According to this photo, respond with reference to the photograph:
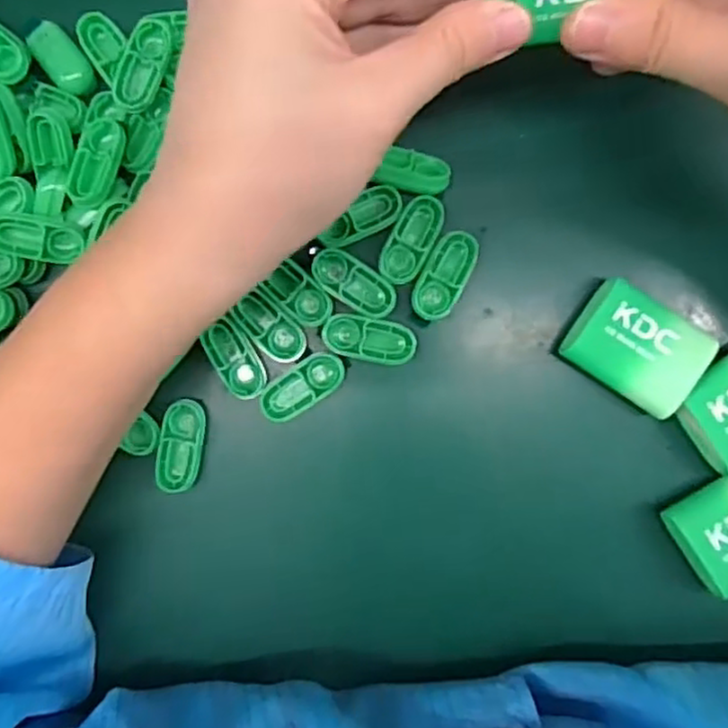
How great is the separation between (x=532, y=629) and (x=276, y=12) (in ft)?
0.791

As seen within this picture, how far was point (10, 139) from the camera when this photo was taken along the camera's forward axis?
23.8cm

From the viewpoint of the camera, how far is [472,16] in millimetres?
187

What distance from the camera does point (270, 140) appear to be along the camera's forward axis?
172 mm

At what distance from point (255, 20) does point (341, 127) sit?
3.3 centimetres

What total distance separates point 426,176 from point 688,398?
0.120 metres

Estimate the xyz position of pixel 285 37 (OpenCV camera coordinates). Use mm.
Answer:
(-20, -80, 163)

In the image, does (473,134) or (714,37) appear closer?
(714,37)

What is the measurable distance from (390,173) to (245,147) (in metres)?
0.090

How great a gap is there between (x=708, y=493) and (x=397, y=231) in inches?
5.60

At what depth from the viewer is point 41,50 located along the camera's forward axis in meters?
0.247

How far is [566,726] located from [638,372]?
117 mm

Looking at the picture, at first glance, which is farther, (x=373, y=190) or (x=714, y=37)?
(x=373, y=190)

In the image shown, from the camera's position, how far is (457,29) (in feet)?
0.609

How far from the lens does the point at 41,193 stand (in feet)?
0.774

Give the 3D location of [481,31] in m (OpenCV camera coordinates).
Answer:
(0.031, -0.091, 0.188)

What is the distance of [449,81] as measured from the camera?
0.193m

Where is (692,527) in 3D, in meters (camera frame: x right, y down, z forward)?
(0.112, 0.055, 0.261)

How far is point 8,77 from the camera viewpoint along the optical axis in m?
0.239

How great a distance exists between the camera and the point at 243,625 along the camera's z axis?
28.5cm
